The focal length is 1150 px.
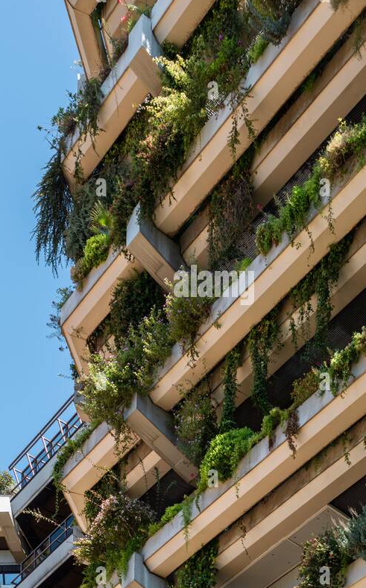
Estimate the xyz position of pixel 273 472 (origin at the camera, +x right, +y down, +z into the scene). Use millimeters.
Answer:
(1609, 3185, 20381)

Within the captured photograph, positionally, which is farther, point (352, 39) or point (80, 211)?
point (80, 211)

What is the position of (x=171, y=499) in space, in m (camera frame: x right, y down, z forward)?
(-0.25, 4.61, 25.68)

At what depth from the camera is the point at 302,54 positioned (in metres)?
20.9

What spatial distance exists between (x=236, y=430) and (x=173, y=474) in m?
3.65

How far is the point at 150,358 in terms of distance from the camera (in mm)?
24003

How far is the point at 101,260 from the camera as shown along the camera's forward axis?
2676cm

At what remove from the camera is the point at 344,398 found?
61.5 ft

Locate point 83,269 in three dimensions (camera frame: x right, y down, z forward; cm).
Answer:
(-236, -59, 2739)

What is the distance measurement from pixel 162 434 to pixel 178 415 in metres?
0.55

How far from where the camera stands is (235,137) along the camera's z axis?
2238cm

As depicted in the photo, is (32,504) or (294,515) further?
(32,504)

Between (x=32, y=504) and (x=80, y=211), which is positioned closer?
(x=80, y=211)

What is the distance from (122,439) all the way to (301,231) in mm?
7291

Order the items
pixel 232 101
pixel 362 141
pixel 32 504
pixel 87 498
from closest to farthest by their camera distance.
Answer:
pixel 362 141 < pixel 232 101 < pixel 87 498 < pixel 32 504

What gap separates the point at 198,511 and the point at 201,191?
6628 mm

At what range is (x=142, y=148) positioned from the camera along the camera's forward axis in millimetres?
24735

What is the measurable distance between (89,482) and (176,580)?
175 inches

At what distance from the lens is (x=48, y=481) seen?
127 feet

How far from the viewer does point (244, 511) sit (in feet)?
70.7

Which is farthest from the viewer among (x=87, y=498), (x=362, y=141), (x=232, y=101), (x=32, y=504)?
(x=32, y=504)

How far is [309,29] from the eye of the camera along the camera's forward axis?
20637mm

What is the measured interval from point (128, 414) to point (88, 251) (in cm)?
470
